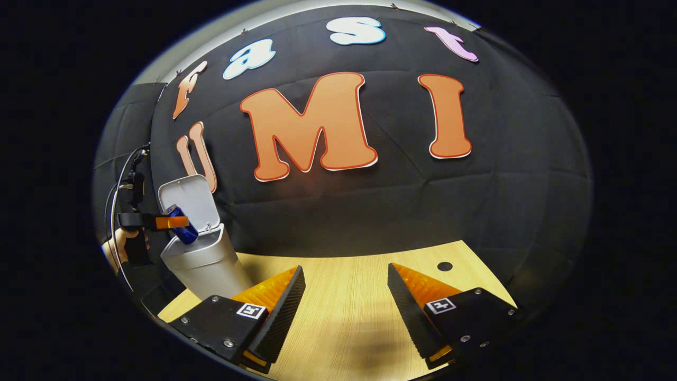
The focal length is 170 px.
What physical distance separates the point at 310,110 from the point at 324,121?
65mm

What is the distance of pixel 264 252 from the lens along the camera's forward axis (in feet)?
2.38

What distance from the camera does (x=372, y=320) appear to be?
333 mm

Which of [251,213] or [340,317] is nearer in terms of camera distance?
[340,317]

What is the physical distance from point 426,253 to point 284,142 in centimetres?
73.7

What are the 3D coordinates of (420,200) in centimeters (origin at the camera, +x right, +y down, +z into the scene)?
(29.1, 2.5, 56.4)

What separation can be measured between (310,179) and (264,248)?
0.46 meters

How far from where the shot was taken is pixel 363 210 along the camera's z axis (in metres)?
0.59

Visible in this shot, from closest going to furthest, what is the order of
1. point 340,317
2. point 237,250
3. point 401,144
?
point 340,317 → point 401,144 → point 237,250

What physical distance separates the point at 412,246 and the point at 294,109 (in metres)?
0.74

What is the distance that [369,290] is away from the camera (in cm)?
46.3

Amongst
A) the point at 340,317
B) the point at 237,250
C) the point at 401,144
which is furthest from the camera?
the point at 237,250

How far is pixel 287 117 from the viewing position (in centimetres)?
48.6

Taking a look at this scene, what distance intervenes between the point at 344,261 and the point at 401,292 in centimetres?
57.5

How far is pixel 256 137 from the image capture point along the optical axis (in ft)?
1.71

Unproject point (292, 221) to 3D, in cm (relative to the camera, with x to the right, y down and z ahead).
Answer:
(-18.5, 12.2, 64.2)

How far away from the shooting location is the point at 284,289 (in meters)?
0.11

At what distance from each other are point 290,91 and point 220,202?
619 mm

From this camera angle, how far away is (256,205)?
24.76 inches

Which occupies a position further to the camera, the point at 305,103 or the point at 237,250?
the point at 237,250

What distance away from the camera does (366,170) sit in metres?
0.54

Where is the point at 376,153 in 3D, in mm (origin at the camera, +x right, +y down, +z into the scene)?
(118, -148, 515)
